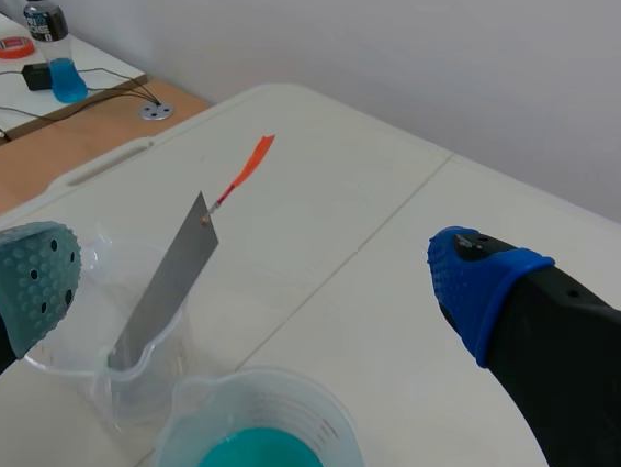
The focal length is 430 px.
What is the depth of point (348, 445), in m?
0.209
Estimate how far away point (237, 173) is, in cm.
46.3
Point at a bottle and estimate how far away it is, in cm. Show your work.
Pixel: (44, 17)
Endpoints: (38, 48), (70, 37)
Span in pixels = √((70 - 38)² + (48 - 37)²) = 34 px
Physical span ≈ 6.4 cm
Depth = focal length · physical span / span in pixels = 430 · 6.4 / 34 = 80.9 cm
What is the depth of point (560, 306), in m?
0.074
